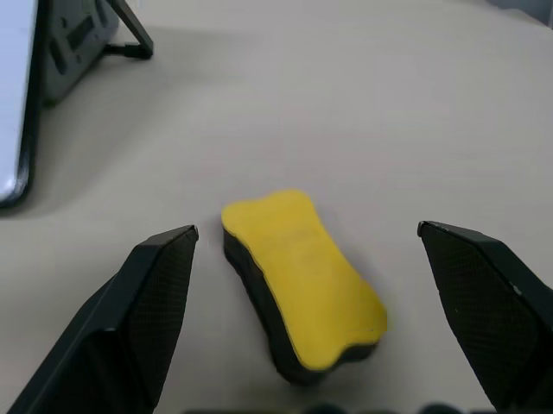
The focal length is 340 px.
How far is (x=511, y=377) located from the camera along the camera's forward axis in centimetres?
6.4

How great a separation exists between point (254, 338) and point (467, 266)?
0.223 ft

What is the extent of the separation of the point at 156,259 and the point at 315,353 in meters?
0.052

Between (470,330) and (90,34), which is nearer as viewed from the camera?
(470,330)

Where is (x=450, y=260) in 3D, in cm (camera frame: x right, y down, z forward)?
(4.5, 1.3, 8.6)

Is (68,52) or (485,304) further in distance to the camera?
(68,52)

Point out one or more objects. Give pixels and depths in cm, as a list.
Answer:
- eraser (303, 280): 11.0 cm

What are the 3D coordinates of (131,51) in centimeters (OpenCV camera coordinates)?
(-10.2, -11.3, 24.5)

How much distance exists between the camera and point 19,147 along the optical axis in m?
0.139

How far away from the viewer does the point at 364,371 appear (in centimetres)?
10.7

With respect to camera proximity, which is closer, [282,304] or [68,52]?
[282,304]

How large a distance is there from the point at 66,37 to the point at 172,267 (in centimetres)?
18.1

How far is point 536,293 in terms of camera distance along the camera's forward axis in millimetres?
62

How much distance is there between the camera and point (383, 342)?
11.3 cm

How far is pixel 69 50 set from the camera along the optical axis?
19.5 cm

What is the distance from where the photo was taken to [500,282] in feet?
0.216

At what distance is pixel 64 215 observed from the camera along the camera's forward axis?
139 mm

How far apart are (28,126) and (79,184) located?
30 millimetres
